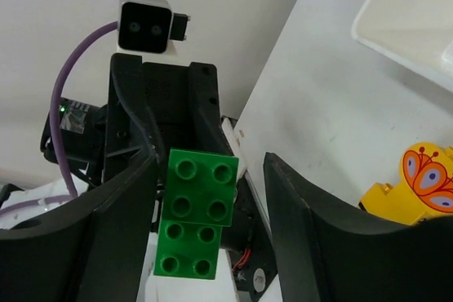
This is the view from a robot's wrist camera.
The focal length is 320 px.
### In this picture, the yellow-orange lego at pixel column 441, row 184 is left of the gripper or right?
right

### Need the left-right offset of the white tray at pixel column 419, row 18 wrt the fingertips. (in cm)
17.0 centimetres to the right

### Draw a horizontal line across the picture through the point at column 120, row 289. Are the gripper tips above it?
yes

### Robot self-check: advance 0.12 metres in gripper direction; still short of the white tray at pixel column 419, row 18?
yes

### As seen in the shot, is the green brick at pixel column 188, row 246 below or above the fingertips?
below

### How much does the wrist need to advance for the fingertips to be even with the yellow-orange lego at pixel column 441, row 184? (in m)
about 0.027 metres

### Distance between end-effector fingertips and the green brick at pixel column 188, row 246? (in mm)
about 40 millimetres

